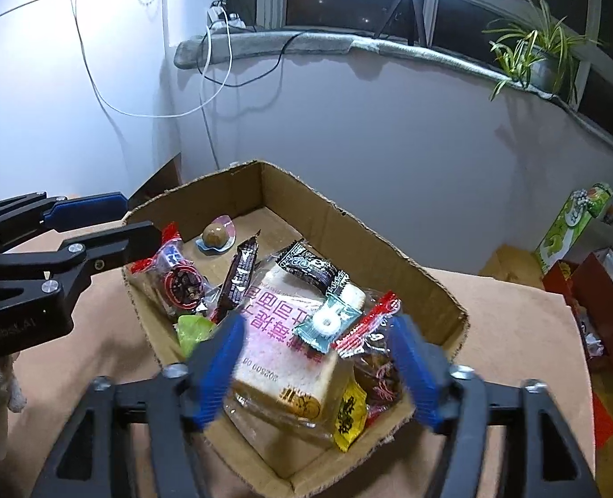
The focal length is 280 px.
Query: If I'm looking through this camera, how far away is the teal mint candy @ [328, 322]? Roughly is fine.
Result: 7in
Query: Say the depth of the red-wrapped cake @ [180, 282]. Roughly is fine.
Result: 7in
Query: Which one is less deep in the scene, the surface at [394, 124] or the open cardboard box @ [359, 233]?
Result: the open cardboard box @ [359, 233]
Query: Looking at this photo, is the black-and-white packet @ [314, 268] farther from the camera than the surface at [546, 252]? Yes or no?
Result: no
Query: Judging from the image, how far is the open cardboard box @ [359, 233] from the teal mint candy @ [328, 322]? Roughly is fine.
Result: 3in
